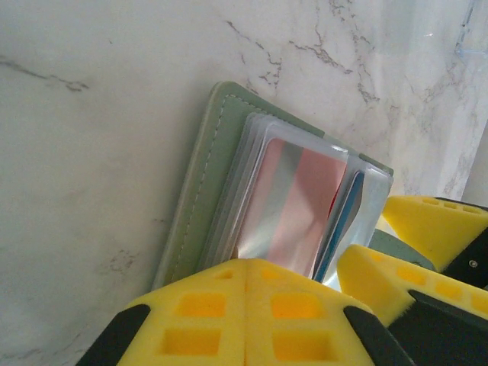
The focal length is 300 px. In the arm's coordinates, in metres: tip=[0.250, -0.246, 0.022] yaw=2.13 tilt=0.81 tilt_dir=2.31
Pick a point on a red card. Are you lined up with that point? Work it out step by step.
Red card: pixel (293, 207)
Where the gripper would land if lowered straight down: (217, 255)
Offset right in the picture ≈ 0.024 m
Offset up in the picture ≈ 0.016 m
Picture right, in the arm's axes = (cos(yaw), sin(yaw)) = (cos(2.13), sin(2.13)) = (-0.531, 0.848)
Picture up, in the arm's axes = (-sin(yaw), cos(yaw)) = (-0.848, -0.531)
Move = offset right × picture right + offset up × picture up = 0.024 × (-0.531, 0.848) + 0.016 × (-0.848, -0.531) = (-0.026, 0.012) m
Target = tip + move = (0.250, -0.246) + (-0.026, 0.012) = (0.224, -0.234) m
Distance to move = √((-0.026)² + 0.012²) = 0.029 m
Lined up (within 0.02 m)? 0.029 ≥ 0.02, so no
